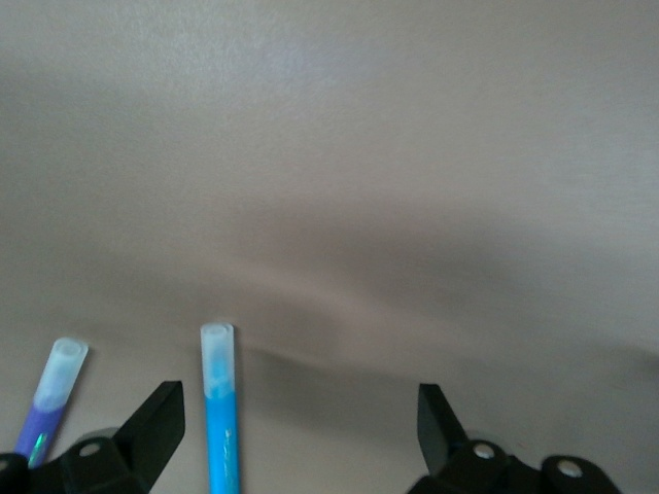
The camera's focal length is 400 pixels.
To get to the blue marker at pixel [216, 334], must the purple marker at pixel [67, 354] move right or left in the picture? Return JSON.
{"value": "right"}
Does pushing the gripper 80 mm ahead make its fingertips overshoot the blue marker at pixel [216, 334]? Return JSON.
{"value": true}
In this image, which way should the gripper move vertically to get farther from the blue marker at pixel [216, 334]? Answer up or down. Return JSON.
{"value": "down"}
